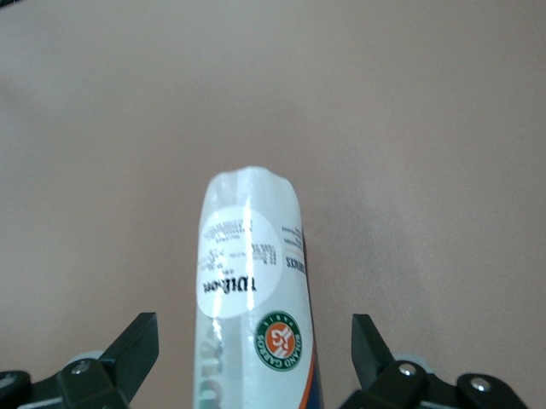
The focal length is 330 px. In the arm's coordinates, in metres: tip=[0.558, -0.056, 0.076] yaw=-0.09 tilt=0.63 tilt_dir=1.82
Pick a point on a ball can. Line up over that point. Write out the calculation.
Ball can: at (253, 290)
Where the gripper would land: (254, 333)
Error right in the image ≈ 0.006 m
Error up in the image ≈ 0.017 m
Image right, in the arm's axes = (cos(yaw), sin(yaw)) = (cos(-0.09), sin(-0.09)) = (0.996, -0.090)
Image up, in the arm's axes = (-sin(yaw), cos(yaw)) = (0.090, 0.996)
Move = error right * image right + error up * image up = 0.006 * (0.996, -0.090) + 0.017 * (0.090, 0.996) = (0.008, 0.016) m
New position = tip + move = (0.558, -0.056) + (0.008, 0.016) = (0.566, -0.040) m
Length of the move = sqrt(0.008^2 + 0.016^2) = 0.018 m
Already lined up (within 0.02 m)? 0.018 < 0.02, so yes
